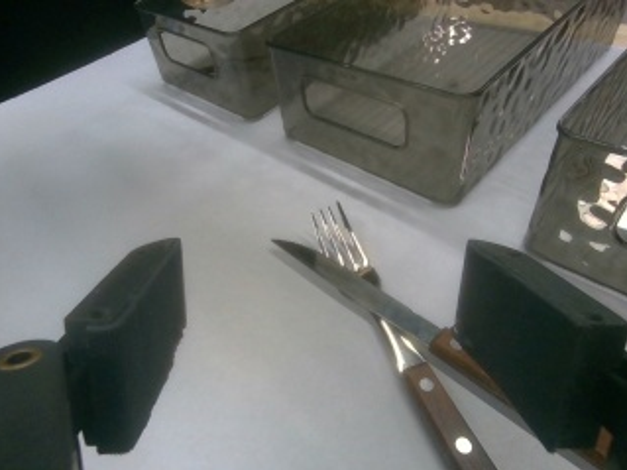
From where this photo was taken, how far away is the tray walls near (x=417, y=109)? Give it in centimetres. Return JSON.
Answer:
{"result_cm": 23.5}
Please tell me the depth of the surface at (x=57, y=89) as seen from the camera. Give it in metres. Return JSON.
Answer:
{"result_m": 0.459}
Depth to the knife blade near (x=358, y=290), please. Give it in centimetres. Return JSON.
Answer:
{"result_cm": 22.9}
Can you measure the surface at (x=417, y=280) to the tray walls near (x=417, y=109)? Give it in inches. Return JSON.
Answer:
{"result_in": 3.6}
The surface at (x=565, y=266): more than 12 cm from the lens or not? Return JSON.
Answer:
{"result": true}
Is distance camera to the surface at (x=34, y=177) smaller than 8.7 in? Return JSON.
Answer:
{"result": false}
